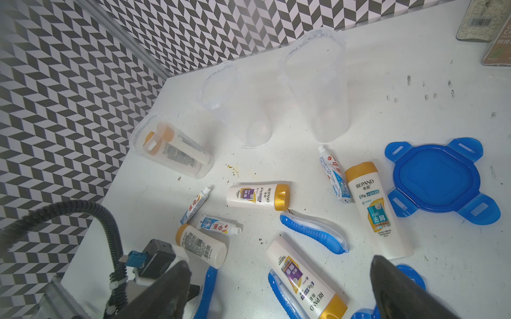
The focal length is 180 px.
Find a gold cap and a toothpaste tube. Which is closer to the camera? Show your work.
Gold cap: pixel (366, 167), depth ≈ 24.9 cm
Toothpaste tube: pixel (329, 162), depth ≈ 28.7 cm
Compare the depths: 24.9 < 28.7
Closer to the camera: gold cap
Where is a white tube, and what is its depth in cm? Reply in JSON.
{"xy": [210, 224], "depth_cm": 33.5}
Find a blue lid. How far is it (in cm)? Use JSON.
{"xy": [437, 180], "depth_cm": 22.5}
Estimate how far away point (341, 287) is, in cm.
22.7
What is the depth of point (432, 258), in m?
0.203
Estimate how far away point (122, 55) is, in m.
0.642
